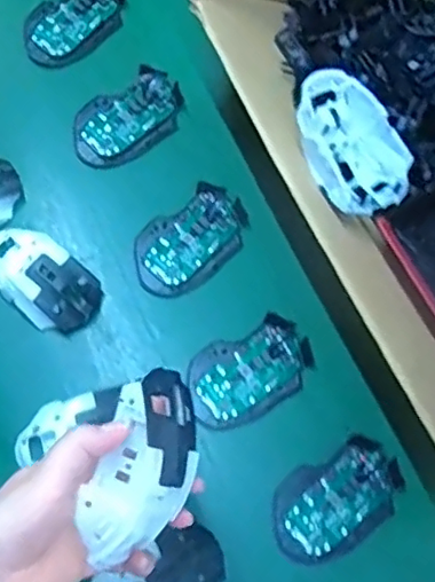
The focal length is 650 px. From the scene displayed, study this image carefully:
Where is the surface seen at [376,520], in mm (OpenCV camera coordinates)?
(130, 189, 531)

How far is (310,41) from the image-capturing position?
59.6cm

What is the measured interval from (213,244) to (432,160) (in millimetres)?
196

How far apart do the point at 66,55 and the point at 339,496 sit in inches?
19.55

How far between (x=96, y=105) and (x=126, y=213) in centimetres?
11.0

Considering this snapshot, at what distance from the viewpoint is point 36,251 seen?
0.57 metres

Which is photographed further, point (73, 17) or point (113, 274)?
point (73, 17)

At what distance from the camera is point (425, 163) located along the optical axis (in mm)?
544

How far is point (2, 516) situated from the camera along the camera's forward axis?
0.32 meters

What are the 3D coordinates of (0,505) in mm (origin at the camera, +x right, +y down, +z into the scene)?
(-110, 109, 319)

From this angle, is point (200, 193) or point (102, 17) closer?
point (200, 193)

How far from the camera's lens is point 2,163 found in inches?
23.75

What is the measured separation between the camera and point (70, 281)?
1.853 feet

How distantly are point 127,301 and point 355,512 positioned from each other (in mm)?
266

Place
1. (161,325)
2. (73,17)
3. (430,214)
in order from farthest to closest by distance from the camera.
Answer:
1. (73,17)
2. (161,325)
3. (430,214)

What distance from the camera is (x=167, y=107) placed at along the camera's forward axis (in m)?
0.65

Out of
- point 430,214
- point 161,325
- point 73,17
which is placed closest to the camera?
point 430,214

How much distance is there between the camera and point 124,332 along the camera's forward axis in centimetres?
57.9

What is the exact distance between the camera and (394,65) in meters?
0.56

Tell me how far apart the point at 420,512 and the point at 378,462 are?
55 millimetres

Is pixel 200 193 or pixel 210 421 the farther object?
pixel 200 193

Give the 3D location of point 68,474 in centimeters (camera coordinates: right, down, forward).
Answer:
(-7.7, 9.4, 32.5)

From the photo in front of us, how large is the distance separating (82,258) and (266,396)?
21.0 cm
